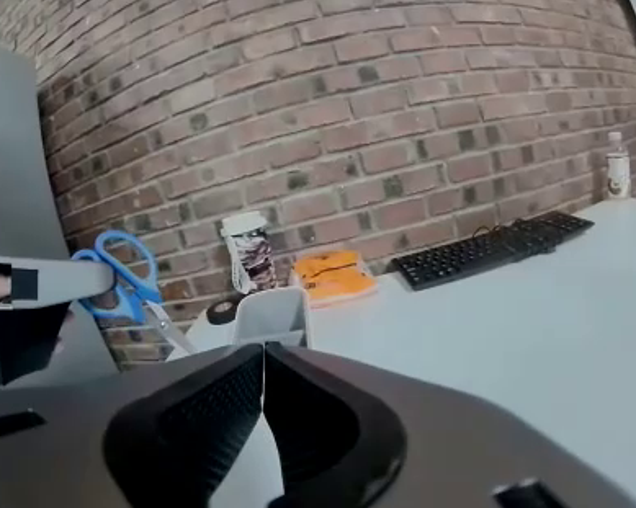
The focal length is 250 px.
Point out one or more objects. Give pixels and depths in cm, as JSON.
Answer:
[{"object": "container", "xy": [270, 312], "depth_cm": 33.4}, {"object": "scissors", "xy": [121, 275], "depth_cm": 15.7}]

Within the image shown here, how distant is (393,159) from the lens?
480 mm

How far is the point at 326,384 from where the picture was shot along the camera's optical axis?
0.078m

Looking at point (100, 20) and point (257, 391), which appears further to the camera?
point (100, 20)

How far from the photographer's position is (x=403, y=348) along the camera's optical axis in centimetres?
31.5

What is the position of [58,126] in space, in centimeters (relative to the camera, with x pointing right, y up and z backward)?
(-67.7, 32.7, -37.2)

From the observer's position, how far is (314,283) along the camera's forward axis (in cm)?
45.2

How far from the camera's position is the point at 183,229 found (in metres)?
0.488

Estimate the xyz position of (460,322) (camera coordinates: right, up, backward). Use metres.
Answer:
(0.196, -0.095, -0.329)

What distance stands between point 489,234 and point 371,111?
36.1 centimetres

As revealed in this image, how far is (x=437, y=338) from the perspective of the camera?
1.029 feet

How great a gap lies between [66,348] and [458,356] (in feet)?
2.396

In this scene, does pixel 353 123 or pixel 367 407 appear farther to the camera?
pixel 353 123

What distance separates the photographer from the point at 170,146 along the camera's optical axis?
431 millimetres

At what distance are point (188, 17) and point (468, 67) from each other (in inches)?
24.97

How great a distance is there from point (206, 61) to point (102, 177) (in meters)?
0.376

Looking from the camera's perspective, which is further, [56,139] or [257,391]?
[56,139]

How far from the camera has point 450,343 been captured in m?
0.299
